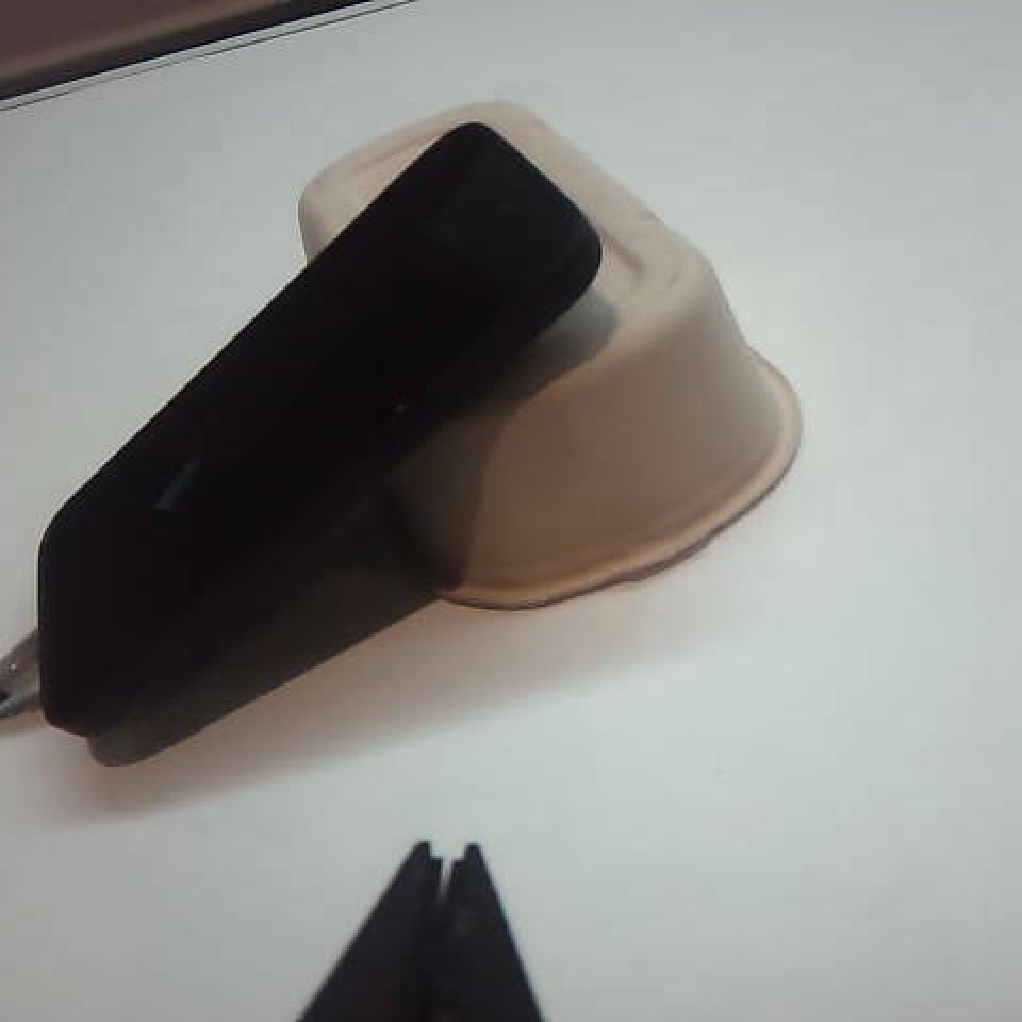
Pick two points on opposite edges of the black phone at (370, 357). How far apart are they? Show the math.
Physical span: about 16.0 cm
Endpoints: (44, 678), (550, 181)
Span in the image = sqrt((550 - 44)^2 + (678 - 181)^2) = 709 px
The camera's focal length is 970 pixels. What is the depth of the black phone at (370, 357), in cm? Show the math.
Depth = focal length * physical span / span in the image = 970 * 16.0 / 709 = 21.9 cm
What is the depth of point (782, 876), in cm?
17.4
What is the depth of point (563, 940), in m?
0.17
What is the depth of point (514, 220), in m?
0.21
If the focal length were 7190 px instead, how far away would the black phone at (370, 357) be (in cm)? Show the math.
Depth = focal length * physical span / span in the image = 7190 * 16.0 / 709 = 162.3 cm
